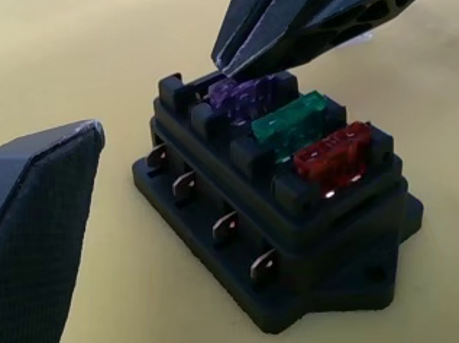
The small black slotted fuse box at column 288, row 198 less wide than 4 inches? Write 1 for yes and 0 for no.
1
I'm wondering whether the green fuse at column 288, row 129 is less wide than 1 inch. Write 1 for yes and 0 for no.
1
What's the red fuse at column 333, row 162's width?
Approx. 0.5 inches
